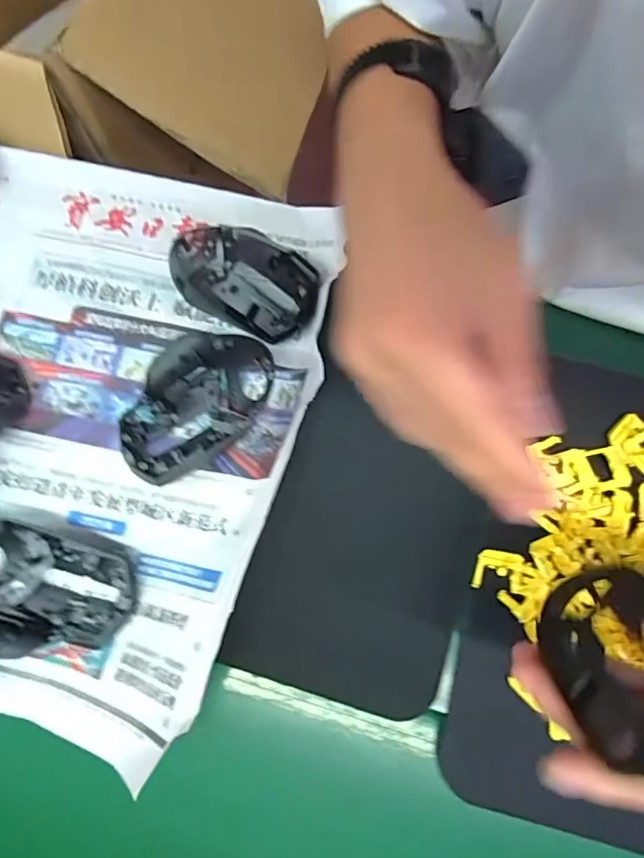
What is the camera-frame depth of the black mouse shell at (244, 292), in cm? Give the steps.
Opposite edges: (172, 243), (314, 312)
Real span across the line of sight ≈ 11.3 cm
Span in pixels = √((314 − 172)² + (312 − 243)²) = 158 px
Focal length ≈ 510 px
Depth = focal length × real span / span in pixels = 510 × 11.3 / 158 = 36.5 cm
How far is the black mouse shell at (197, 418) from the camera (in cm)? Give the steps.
Opposite edges: (240, 334), (150, 484)
Real span across the line of sight ≈ 11.7 cm
Span in pixels = √((240 − 150)² + (484 − 334)²) = 175 px
Depth = focal length × real span / span in pixels = 510 × 11.7 / 175 = 34.1 cm
